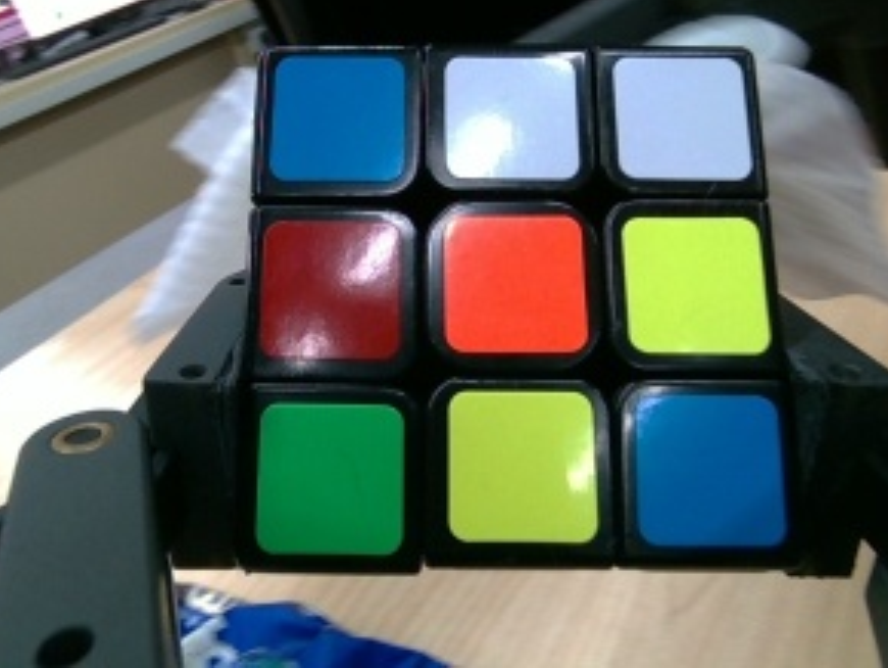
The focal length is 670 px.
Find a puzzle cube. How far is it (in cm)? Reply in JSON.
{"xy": [515, 304], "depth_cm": 7.5}
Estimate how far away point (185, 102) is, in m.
1.736
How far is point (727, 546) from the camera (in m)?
0.070
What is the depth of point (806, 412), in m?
0.072
